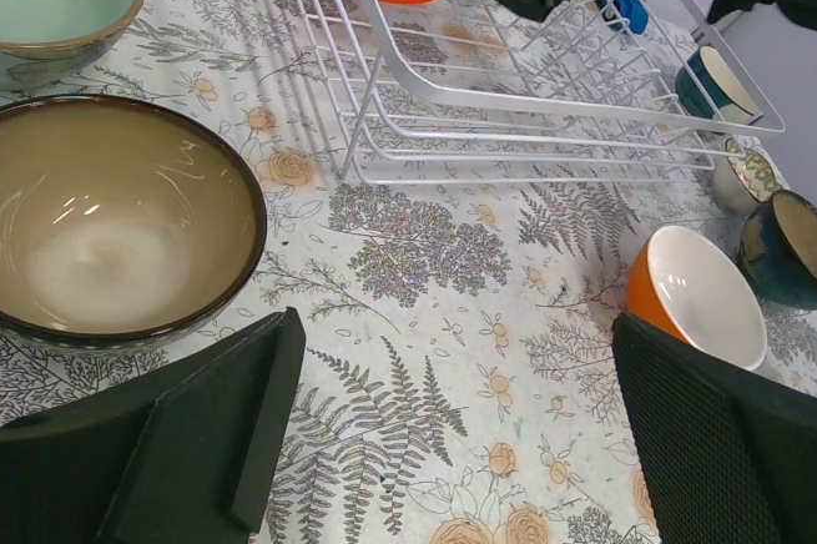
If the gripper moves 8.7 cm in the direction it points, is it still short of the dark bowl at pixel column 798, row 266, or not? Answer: Yep.
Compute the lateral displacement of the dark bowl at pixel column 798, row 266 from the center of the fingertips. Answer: Right: 301 mm.
